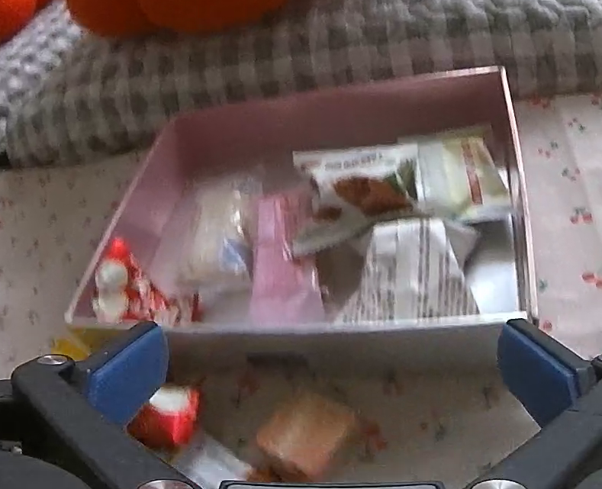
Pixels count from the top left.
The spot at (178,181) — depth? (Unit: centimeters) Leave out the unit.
43.4

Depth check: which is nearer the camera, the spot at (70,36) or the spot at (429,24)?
spot at (429,24)

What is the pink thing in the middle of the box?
A pink wrapped packet

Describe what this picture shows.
A gripper with blue pads is in front of an open pink box of small wrapped packets, with more packets lying on a patterned cloth nearby.

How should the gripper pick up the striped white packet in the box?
Pinch it gently by its sides so the wrapper and whatever is inside don't get crushed.

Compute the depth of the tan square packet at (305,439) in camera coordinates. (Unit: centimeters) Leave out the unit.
24.9

